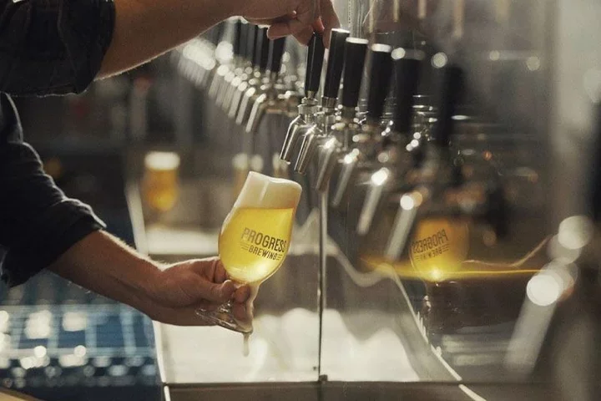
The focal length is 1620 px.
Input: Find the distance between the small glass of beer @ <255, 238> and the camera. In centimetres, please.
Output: 163.5 cm
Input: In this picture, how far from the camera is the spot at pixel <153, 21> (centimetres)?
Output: 165.4 cm
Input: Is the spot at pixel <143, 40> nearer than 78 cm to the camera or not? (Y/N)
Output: N
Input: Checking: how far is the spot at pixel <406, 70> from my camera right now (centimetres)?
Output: 157.6 cm
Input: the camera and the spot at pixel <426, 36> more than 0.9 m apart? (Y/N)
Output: Y
